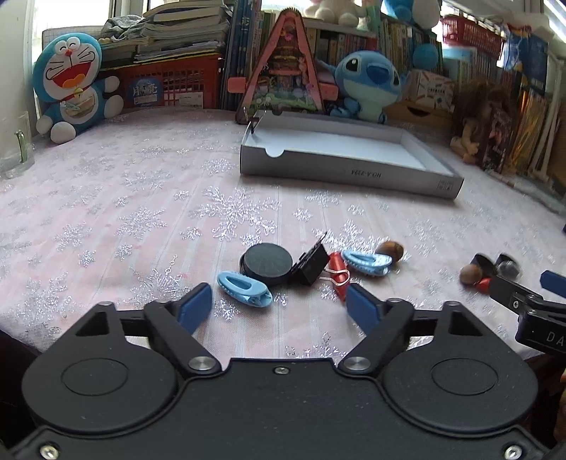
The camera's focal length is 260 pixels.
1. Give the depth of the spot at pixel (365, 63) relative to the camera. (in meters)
About 0.442 m.
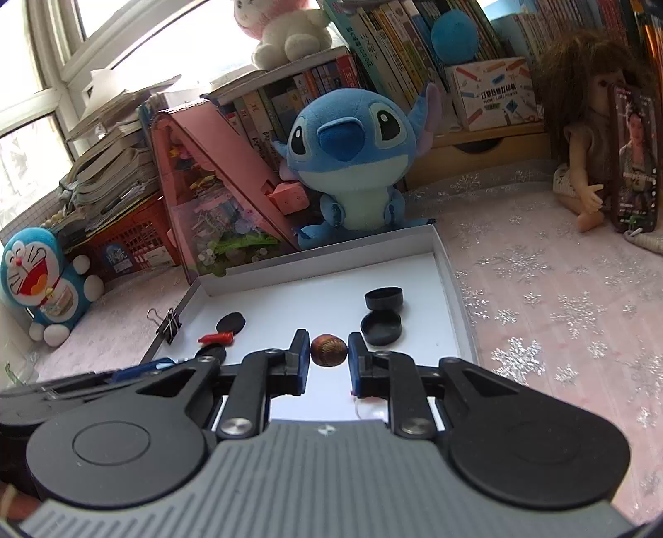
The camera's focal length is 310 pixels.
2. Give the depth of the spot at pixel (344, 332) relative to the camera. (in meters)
About 0.270 m.
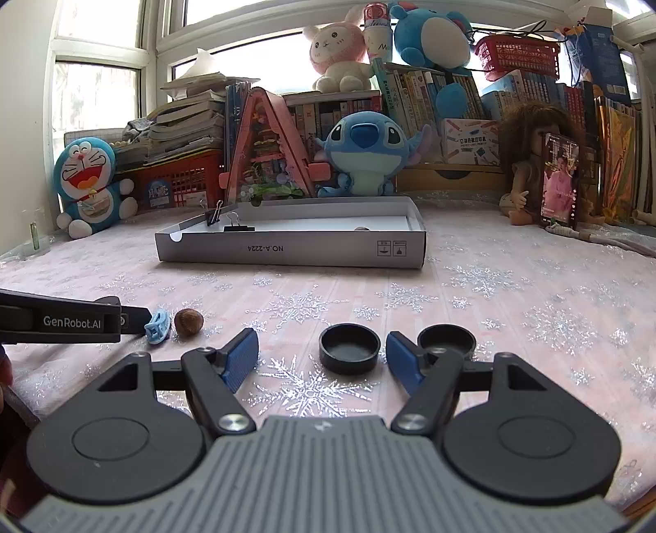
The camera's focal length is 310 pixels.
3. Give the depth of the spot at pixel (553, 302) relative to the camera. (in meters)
About 0.192 m.
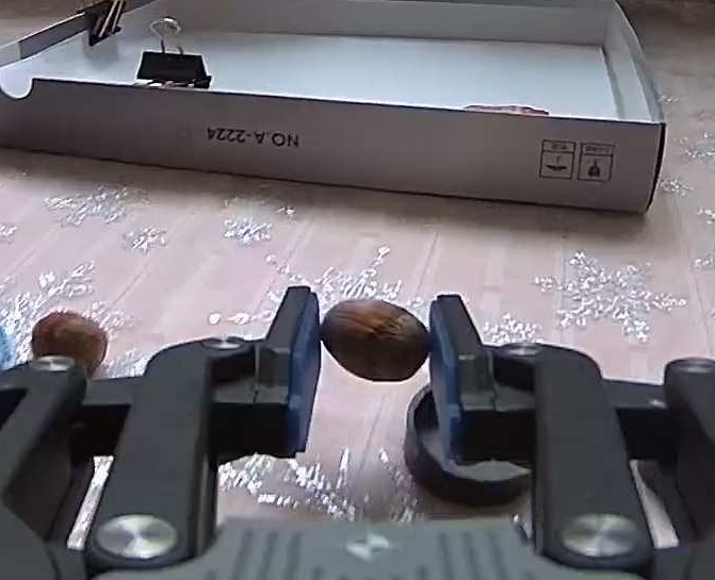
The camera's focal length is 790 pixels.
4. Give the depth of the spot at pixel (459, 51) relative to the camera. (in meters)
About 0.459 m.
